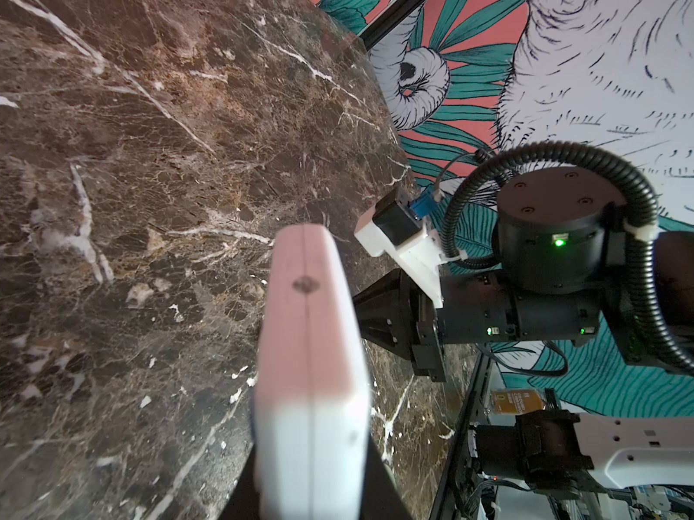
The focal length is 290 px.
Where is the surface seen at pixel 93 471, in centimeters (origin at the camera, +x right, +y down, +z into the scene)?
(-12.7, 9.9, 13.5)

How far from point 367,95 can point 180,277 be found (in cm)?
53.1

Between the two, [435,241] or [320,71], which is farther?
[320,71]

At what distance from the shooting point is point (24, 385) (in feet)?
0.40

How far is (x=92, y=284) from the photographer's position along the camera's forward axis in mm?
151

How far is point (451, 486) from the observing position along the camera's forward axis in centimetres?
41.6

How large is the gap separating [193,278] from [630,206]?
0.27 meters

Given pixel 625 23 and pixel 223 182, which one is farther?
pixel 625 23

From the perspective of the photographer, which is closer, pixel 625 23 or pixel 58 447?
pixel 58 447

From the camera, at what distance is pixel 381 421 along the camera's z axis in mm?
336

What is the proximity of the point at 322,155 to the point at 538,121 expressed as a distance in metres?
0.48

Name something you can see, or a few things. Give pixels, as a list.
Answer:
- remote (310,382)

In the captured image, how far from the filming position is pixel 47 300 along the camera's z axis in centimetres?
13.4

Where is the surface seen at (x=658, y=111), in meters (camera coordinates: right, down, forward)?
(0.505, -0.229, 0.539)

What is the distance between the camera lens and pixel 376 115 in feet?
1.96

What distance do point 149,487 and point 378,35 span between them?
84.4 cm

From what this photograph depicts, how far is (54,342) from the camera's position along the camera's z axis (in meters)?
0.13

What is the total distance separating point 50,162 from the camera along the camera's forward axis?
0.15 m
